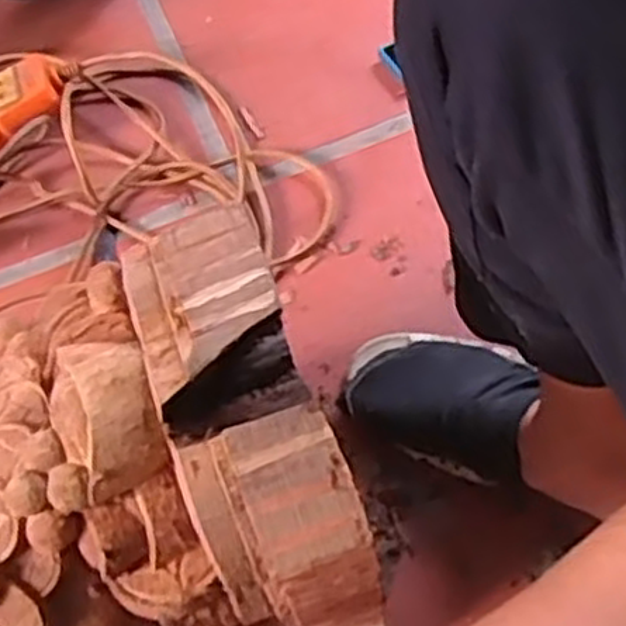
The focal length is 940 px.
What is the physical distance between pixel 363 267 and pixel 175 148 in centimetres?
20.8

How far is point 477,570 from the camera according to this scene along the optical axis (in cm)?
63.6

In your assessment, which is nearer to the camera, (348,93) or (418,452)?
(418,452)

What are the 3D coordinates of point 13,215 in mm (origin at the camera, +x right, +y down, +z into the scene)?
(-263, -85, 809)

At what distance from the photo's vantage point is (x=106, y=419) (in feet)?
1.317

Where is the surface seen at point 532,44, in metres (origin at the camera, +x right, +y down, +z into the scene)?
(0.072, -0.088, 0.302)

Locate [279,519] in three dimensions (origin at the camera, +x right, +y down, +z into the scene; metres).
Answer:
(-0.013, 0.079, 0.372)

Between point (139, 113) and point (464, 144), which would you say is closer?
point (464, 144)

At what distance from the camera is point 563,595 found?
0.324m

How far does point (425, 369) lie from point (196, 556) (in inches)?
11.30

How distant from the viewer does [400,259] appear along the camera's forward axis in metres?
0.759

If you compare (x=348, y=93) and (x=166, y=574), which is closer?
(x=166, y=574)

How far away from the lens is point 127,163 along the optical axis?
2.693 feet

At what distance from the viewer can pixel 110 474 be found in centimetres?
40.2

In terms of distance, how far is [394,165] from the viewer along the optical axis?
80.3 centimetres

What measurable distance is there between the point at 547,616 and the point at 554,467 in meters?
0.293

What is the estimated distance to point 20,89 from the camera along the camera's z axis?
2.539 ft

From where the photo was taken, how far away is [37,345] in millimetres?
455

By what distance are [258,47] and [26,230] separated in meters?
0.283

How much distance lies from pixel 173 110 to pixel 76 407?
50.7cm

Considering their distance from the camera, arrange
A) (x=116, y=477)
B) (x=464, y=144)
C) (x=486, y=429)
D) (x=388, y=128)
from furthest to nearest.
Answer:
(x=388, y=128) > (x=486, y=429) > (x=116, y=477) > (x=464, y=144)

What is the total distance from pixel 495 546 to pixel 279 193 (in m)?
0.336

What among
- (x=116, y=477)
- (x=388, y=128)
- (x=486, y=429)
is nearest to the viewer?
(x=116, y=477)
